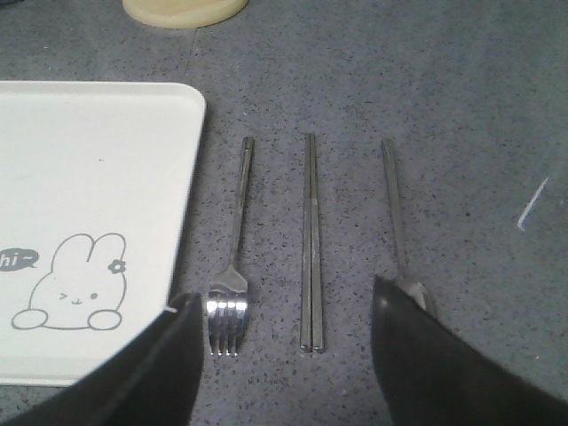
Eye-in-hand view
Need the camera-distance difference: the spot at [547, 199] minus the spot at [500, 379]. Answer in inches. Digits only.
10.1

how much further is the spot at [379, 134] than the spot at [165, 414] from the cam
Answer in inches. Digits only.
11.5

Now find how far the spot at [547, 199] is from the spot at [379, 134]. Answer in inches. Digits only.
5.3

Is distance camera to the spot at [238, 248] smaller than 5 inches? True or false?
False.

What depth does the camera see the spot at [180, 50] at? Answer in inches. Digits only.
18.1

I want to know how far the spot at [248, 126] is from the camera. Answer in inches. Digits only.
15.2

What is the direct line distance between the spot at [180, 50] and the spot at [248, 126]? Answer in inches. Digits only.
5.5

